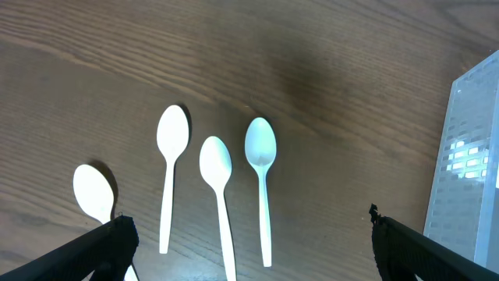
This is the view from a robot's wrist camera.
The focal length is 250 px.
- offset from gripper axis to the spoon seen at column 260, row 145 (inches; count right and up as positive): (0.4, -2.6)
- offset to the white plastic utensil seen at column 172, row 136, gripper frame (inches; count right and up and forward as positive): (-3.7, -2.2, 8.0)
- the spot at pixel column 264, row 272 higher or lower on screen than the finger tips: lower
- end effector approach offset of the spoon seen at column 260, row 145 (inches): 7.8
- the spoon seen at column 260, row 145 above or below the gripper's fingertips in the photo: above
